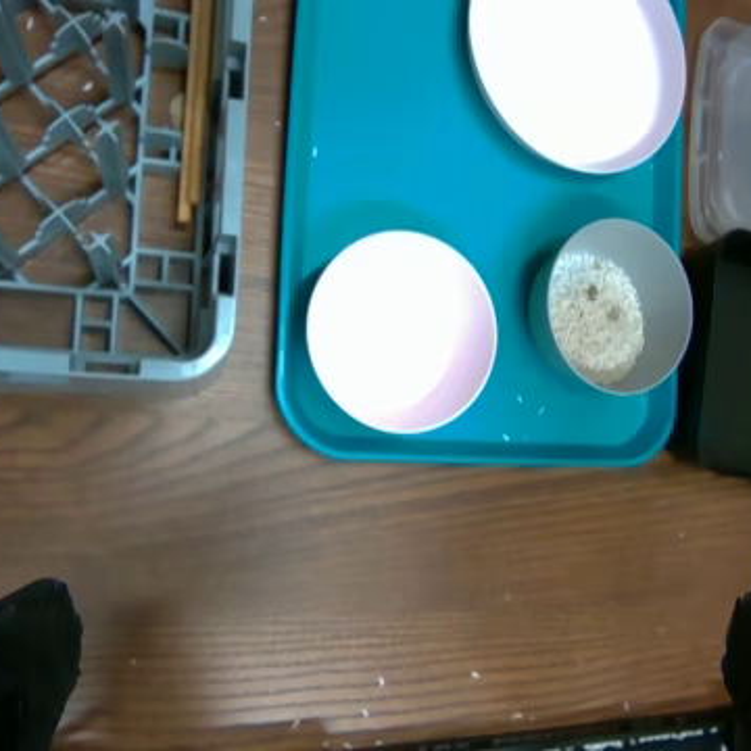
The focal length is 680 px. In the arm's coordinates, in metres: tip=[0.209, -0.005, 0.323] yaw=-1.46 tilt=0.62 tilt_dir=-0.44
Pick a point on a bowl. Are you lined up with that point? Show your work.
Bowl: at (399, 322)
Spot straight below the gripper: (205, 463)
Offset right in the picture ≈ 0.115 m
Offset up in the picture ≈ 0.090 m
Picture right, in the arm's axes = (cos(yaw), sin(yaw)) = (cos(-1.46), sin(-1.46)) = (0.111, -0.994)
Picture up, in the arm's axes = (-sin(yaw), cos(yaw)) = (0.994, 0.111)
Move = offset right × picture right + offset up × picture up = 0.115 × (0.111, -0.994) + 0.090 × (0.994, 0.111) = (0.102, -0.104) m
Goal = tip + move = (0.209, -0.005) + (0.102, -0.104) = (0.311, -0.109) m
Distance to move = √(0.102² + (-0.104)²) = 0.146 m
Lined up (within 0.02 m)? 0.146 ≥ 0.02, so no
